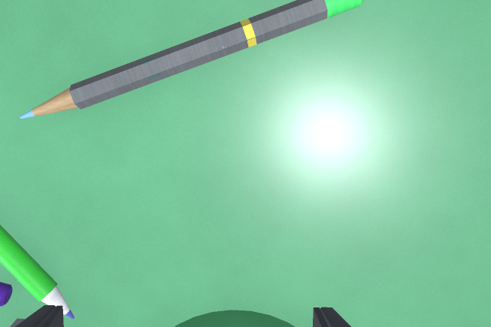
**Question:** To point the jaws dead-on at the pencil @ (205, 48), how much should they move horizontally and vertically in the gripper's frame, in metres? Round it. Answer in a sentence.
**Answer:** The sideways and vertical offset from the gripper's axis to the pencil @ (205, 48) is 0.01 m right and 0.10 m up.

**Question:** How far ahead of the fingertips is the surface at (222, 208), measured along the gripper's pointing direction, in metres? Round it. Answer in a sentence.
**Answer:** Only counting the approach direction, the surface at (222, 208) is forward of the fingertip plane by 0.04 m.

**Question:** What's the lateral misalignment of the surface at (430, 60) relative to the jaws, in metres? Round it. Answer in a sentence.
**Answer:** Measured left/right from the fingertips, the surface at (430, 60) sits 0.09 m right.

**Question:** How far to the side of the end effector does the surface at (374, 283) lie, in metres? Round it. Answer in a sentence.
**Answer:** The left/right gap between the gripper fingers and the surface at (374, 283) measures 0.08 m right.

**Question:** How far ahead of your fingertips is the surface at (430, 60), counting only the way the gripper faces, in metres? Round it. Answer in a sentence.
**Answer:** Only counting the approach direction, the surface at (430, 60) is forward of the fingertip plane by 0.03 m.

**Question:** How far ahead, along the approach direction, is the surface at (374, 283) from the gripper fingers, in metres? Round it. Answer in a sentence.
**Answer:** Measured along the approach axis, the fingertips are short of the surface at (374, 283) by 0.04 m.

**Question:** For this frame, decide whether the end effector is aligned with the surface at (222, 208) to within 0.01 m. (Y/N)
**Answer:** N

